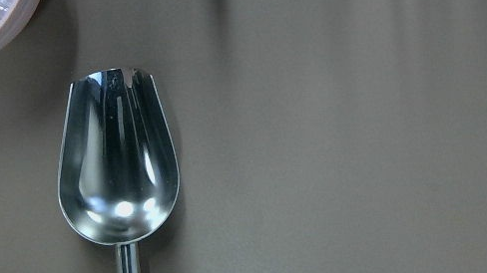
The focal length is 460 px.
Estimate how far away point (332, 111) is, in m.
0.409
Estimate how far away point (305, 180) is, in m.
0.407
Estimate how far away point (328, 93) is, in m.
0.409
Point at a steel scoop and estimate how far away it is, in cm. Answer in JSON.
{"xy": [119, 165], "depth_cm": 38.4}
